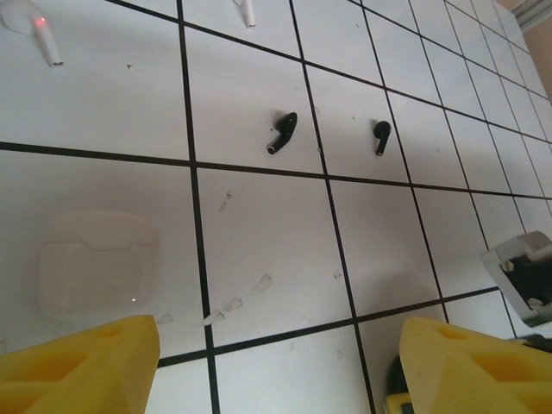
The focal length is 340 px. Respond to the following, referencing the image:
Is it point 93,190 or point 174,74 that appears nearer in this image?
point 93,190

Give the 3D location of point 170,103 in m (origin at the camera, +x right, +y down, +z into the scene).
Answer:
(-0.060, -0.061, 0.197)

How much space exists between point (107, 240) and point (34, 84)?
0.272 feet

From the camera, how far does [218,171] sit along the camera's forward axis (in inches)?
7.89

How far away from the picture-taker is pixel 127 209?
6.54 inches

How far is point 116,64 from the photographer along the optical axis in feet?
0.61

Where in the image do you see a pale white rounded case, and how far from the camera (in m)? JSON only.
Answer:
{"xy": [98, 262], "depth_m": 0.152}

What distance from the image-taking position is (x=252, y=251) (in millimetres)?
196

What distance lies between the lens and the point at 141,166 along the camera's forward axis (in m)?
0.18

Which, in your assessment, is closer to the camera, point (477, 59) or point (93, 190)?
point (93, 190)

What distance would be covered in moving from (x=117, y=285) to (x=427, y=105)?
0.35 meters

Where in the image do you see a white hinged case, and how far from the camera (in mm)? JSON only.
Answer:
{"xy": [521, 277], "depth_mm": 164}

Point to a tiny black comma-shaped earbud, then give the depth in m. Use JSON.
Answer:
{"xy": [282, 131], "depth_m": 0.232}

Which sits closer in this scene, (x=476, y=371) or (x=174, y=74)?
(x=476, y=371)

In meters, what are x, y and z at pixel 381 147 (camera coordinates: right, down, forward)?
(0.090, -0.052, 0.285)

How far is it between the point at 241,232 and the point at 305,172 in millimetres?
70

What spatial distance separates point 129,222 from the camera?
165 mm

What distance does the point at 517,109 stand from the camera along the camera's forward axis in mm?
515

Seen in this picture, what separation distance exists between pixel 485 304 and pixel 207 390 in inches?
10.53

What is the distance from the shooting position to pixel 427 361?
3.07 inches
